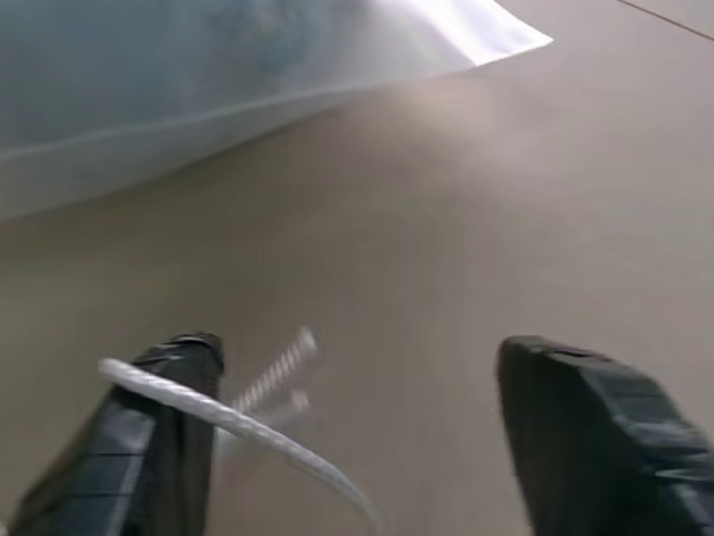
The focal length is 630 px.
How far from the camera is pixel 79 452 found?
0.201 feet

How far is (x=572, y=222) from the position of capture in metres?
0.214

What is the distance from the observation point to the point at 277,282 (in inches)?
6.64

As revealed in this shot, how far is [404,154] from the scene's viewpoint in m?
0.216

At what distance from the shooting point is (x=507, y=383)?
0.324 ft

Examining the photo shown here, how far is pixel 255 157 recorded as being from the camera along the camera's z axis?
195 millimetres

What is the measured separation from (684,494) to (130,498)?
5.3 centimetres

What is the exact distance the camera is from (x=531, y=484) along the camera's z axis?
0.290ft

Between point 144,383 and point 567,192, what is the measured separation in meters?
0.184

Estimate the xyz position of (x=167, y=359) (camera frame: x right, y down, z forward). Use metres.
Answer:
(-0.023, 0.011, 0.076)

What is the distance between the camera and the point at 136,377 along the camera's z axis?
0.070 m

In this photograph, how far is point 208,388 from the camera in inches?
3.14

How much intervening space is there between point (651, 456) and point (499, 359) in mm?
37

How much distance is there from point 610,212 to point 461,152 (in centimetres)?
5.2

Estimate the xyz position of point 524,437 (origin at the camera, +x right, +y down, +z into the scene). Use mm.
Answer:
(24, 24, 93)

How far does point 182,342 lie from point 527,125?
0.182 meters

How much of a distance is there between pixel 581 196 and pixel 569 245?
25 millimetres

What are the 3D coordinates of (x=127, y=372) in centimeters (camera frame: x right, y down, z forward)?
(-2.6, 1.2, 7.0)
